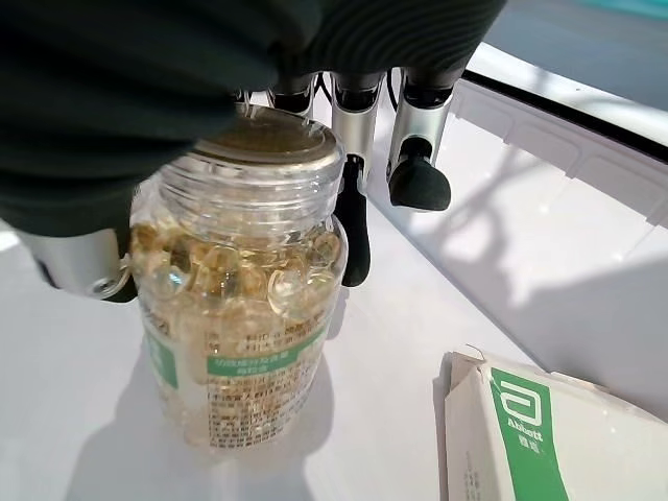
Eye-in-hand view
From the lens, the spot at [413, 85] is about 9.1cm away.
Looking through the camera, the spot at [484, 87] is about 17.0cm away.
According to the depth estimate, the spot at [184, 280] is 6.7cm from the camera.
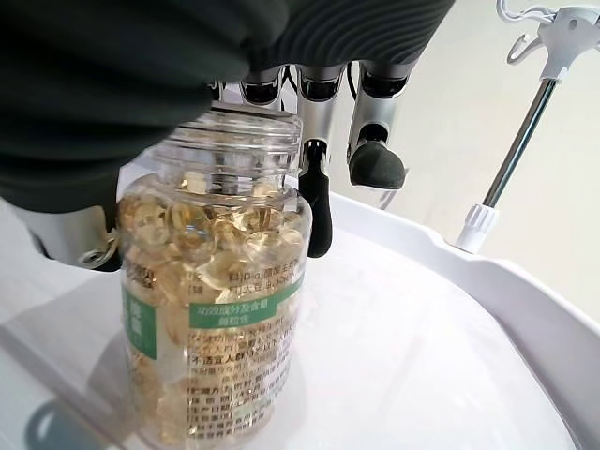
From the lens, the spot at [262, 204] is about 7.6cm away.
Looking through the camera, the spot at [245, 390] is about 9.0cm away.
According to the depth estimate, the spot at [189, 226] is 6.9cm from the camera.
